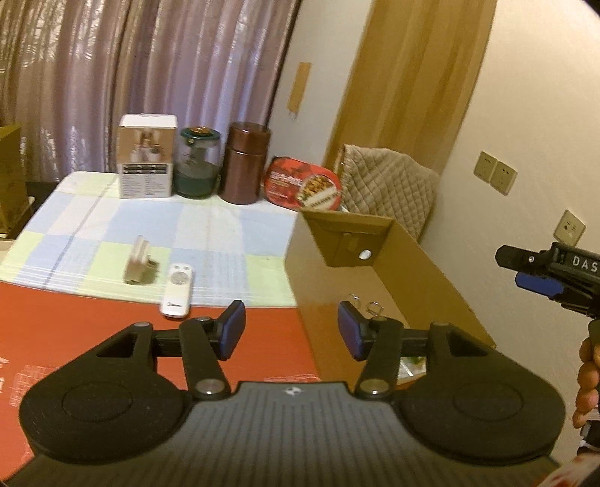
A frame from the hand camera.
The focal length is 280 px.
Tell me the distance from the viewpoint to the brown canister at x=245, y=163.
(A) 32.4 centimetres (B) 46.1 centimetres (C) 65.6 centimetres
(C) 65.6 centimetres
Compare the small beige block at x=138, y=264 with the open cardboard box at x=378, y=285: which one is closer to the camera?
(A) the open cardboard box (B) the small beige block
(B) the small beige block
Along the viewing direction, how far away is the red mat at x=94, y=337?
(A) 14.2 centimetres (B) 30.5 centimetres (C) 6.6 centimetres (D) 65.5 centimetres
(B) 30.5 centimetres
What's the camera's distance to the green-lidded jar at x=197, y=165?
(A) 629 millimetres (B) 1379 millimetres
(A) 629 millimetres
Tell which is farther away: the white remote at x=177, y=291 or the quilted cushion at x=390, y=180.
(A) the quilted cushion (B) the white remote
(A) the quilted cushion
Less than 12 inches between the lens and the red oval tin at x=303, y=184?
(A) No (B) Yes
(A) No
